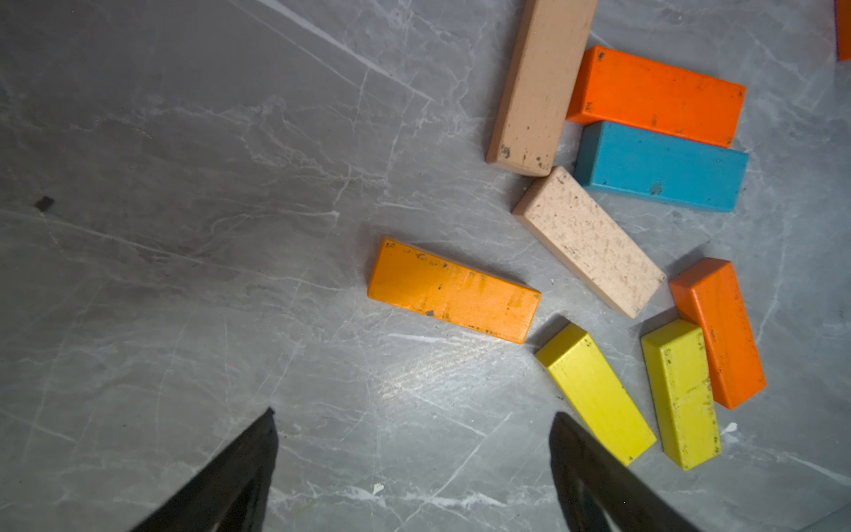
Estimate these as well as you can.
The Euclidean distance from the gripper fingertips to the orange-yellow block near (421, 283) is 6.3 centimetres.
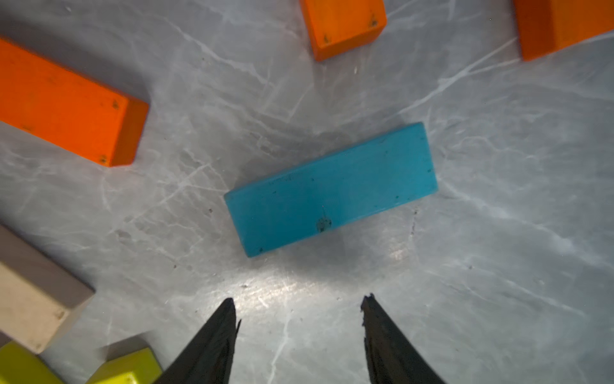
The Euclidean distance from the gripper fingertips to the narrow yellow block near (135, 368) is 9.5 centimetres.
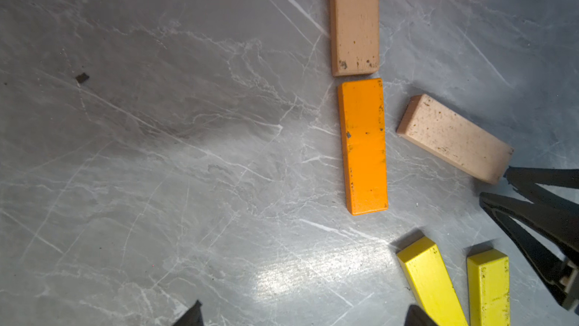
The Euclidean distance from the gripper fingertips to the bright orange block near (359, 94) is 12.9 centimetres.
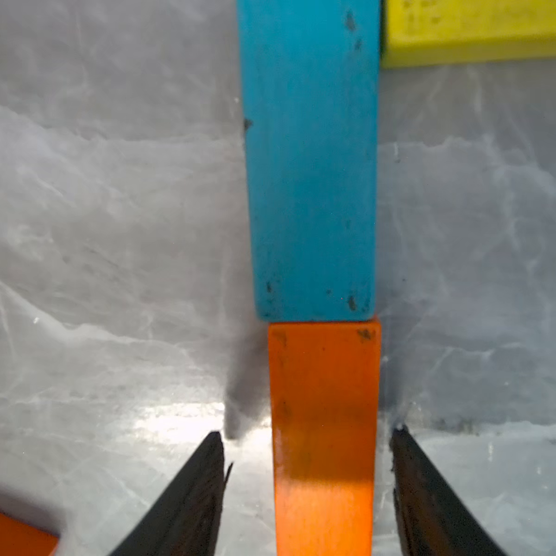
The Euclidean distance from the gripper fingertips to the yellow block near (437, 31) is 10.5 centimetres.
